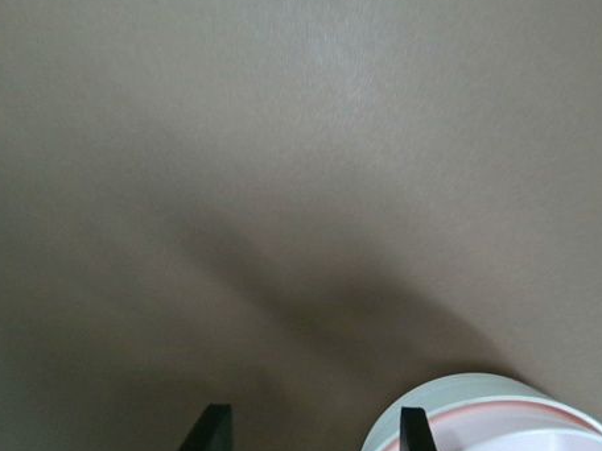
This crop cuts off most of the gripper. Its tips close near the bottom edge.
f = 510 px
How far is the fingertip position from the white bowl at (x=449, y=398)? My estimate: 56 mm.
